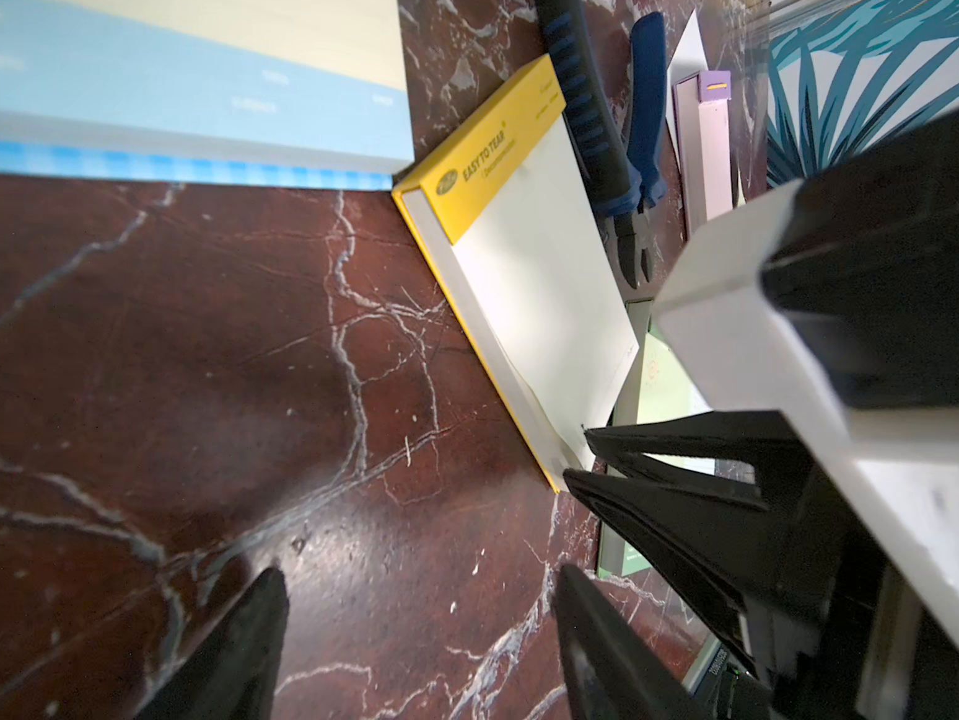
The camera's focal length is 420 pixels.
image from the wrist: is it up or down to get on the yellow header at (463, 173)
Use a full sentence. Answer: In this camera frame, the fingers aim at the yellow header at (463, 173) once they move up.
Relative to my gripper, is the yellow header at (463, 173) on the left or the right? Use a full sentence. Answer: To center on the yellow header at (463, 173), the arm must translate right.
Estimate how much forward motion is left before the fingertips come level with the yellow header at (463, 173). Answer in millimeters. Use a full sentence. Answer: Along the tool axis, the yellow header at (463, 173) sits beyond the tool tip by 79 millimeters.
